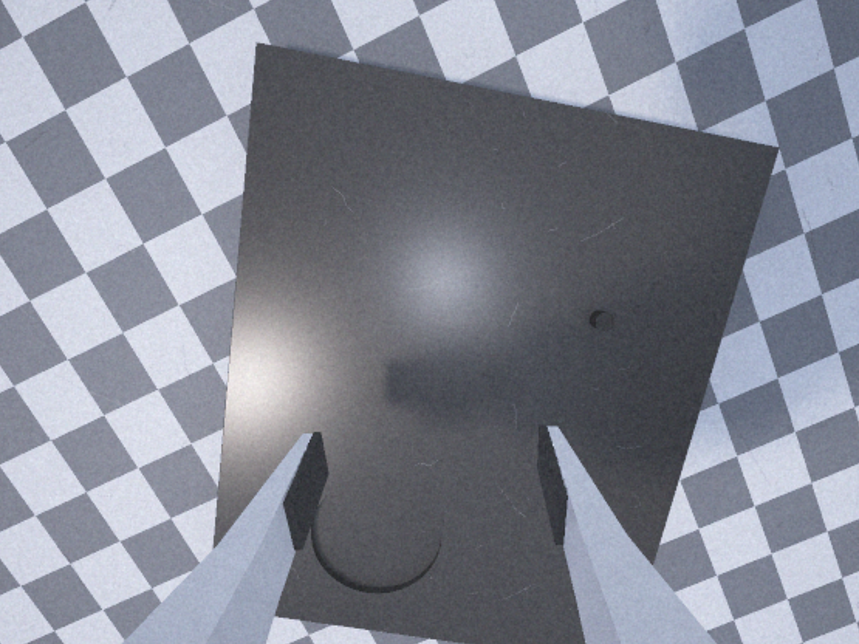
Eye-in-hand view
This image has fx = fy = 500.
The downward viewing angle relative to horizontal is 82°.
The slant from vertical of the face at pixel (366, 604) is 90°.
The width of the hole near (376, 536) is 2.1 inches.
